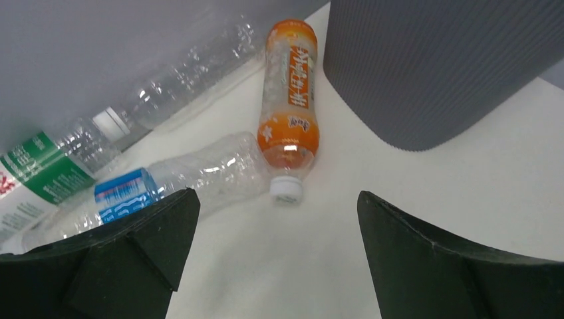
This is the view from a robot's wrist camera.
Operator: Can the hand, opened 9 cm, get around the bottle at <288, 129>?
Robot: yes
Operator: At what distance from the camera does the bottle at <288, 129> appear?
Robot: The bottle at <288, 129> appears at a camera distance of 10.7 in.
